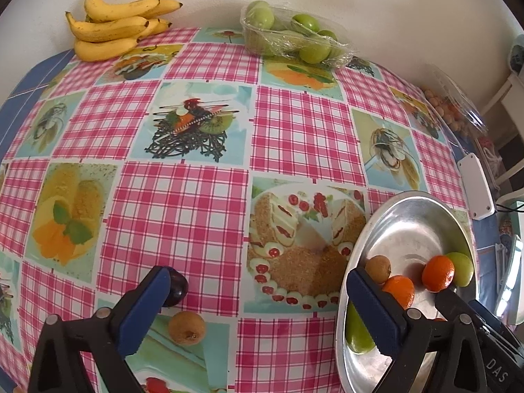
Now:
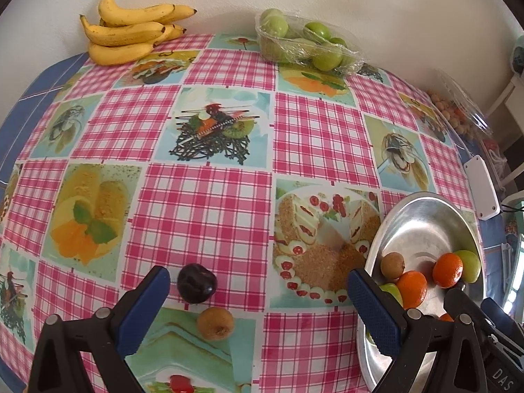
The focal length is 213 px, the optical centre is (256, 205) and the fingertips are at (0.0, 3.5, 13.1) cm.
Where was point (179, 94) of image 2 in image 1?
[158, 89]
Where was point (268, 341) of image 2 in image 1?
[242, 347]
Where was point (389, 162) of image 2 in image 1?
[378, 158]
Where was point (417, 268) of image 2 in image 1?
[405, 271]
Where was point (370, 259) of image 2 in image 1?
[352, 263]
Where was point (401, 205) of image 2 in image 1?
[388, 205]
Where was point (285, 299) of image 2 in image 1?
[260, 304]
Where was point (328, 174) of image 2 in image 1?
[310, 172]
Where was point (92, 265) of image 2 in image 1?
[70, 265]
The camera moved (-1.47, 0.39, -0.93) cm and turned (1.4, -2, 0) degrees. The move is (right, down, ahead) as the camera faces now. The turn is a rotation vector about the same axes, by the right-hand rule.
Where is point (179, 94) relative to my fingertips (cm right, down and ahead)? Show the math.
Match in image 1: (158, 89)
Lens distortion: too large to triangulate
Estimated depth ≈ 22.8 cm
Right of the camera ≈ -9.7 cm
Down from the camera ≈ -13.8 cm
Offset = (right, down, depth) - fingertips = (-9.7, -13.8, 22.8) - (0.0, 3.5, 13.1) = (-9.7, -17.3, 9.7) cm
Between the fingers? no
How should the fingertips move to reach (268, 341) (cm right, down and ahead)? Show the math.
Match in image 1: (242, 347)
Lens distortion: too large to triangulate
Estimated depth ≈ 14.1 cm
Right of the camera ≈ 0.9 cm
Down from the camera ≈ 10.6 cm
Offset = (right, down, depth) - fingertips = (0.9, 10.6, 14.1) - (0.0, 3.5, 13.1) = (0.9, 7.1, 1.0) cm
Between the fingers? no
